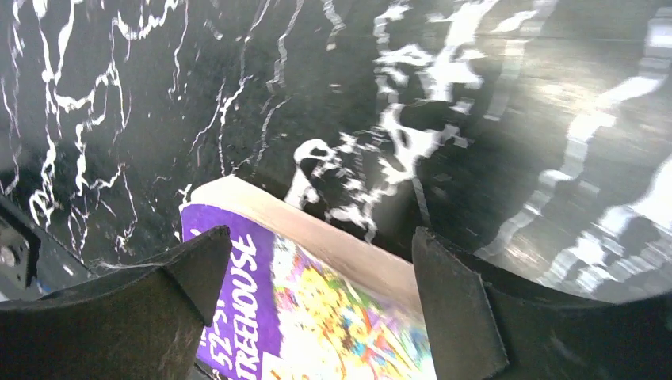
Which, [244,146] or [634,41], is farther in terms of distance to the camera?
[244,146]

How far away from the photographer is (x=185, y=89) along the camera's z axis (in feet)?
0.67

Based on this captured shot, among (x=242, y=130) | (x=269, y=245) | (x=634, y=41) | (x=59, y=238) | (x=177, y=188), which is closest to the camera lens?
(x=634, y=41)

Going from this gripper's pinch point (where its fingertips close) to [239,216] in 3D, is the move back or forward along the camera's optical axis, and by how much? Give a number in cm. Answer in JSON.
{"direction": "forward", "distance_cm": 2.2}

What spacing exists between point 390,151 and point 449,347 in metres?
0.09

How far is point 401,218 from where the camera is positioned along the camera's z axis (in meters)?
0.17

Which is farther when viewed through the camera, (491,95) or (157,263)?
(491,95)

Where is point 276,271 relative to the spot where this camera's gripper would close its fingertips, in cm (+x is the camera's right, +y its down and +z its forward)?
(-2.3, 2.3, 2.9)

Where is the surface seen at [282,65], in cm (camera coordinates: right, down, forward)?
(-2.8, -6.6, 17.6)

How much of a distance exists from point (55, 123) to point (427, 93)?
27.2 centimetres

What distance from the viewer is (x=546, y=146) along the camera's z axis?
0.14 m

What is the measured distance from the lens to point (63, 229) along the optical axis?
0.29 meters

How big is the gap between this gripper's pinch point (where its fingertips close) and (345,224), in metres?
0.04

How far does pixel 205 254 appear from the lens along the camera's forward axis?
120mm

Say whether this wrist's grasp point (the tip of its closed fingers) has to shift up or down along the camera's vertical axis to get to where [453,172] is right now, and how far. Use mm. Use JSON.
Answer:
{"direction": "up", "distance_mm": 27}

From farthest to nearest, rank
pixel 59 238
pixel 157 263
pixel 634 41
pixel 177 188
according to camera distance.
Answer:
pixel 59 238 > pixel 177 188 > pixel 634 41 > pixel 157 263

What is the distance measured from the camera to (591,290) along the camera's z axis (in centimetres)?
15.1

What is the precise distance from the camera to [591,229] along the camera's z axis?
0.14 m

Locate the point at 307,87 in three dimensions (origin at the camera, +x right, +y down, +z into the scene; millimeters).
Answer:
(-15, -54, 174)

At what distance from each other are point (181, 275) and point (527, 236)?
0.470ft

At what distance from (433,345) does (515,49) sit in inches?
4.68

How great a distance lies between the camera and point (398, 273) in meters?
0.17

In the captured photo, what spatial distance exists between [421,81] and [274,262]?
0.11 meters

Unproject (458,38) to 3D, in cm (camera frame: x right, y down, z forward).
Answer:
(5.1, -6.5, 14.4)

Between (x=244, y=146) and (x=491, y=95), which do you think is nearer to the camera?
(x=491, y=95)

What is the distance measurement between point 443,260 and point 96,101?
0.25m

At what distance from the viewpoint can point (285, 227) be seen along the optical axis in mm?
173
